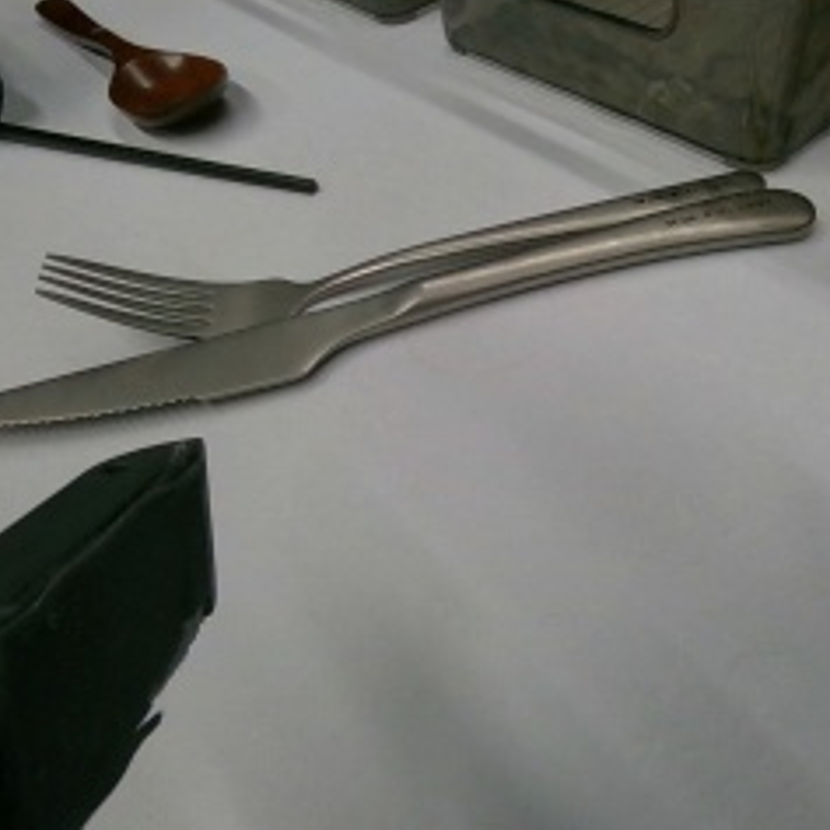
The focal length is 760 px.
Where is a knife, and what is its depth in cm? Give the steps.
Position in the image: (271, 355)
Edges: (2, 426), (810, 207)
Size in the image = √((810 - 2)² + (426 - 207)²) = 837 px
Actual size ≈ 20.8 cm
Depth = focal length × actual size / size in the image = 760 × 20.8 / 837 = 18.9 cm
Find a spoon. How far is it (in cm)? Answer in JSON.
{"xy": [166, 85], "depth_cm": 27.1}
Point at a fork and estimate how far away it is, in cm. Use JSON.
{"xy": [187, 309], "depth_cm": 20.4}
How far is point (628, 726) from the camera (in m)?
0.124
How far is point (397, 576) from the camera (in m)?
0.148
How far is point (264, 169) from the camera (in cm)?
25.4
